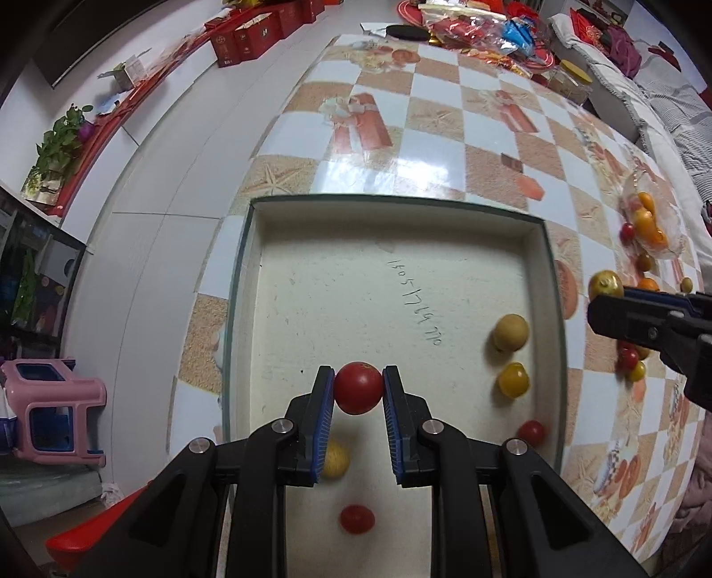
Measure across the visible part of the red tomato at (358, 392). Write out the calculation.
Physical span ~ 2.4 cm
Endpoints: (358, 361), (358, 415)
Span in pixels = 415 - 361 = 54 px
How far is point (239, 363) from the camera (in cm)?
15.5
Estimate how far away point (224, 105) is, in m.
1.003
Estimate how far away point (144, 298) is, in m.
0.763
